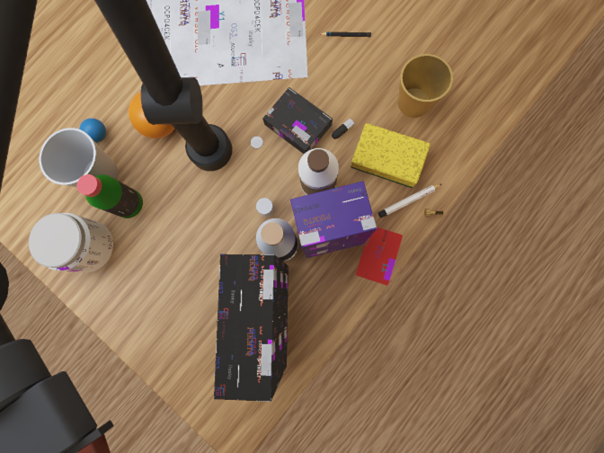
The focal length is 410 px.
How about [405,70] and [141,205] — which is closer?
[405,70]

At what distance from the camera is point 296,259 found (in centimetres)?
67.1

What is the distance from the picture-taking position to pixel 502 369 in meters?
1.48

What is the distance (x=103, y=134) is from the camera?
2.291ft

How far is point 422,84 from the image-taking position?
2.261ft

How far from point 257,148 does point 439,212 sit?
0.32 metres

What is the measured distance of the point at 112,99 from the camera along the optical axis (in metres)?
0.73

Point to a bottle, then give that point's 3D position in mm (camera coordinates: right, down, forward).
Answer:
(317,171), at (21, -77, 570)

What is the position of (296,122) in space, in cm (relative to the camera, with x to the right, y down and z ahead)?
(-1.1, -17.3, 67.8)

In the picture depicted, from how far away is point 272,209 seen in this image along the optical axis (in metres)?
0.67

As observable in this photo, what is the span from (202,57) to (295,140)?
24.5 centimetres

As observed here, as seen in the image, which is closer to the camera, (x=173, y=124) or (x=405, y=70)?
(x=173, y=124)

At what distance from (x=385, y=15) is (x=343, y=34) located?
0.08 meters

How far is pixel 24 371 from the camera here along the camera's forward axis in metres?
0.32

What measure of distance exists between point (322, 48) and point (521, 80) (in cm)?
34.2

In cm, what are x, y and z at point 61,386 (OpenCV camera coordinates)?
(-19.6, 13.0, 32.4)

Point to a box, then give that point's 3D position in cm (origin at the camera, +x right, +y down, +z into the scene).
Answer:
(251,327), at (-5.7, 11.2, 45.1)

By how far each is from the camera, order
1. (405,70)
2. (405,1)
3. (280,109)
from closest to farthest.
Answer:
(405,70) < (280,109) < (405,1)

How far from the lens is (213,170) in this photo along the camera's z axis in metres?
0.69
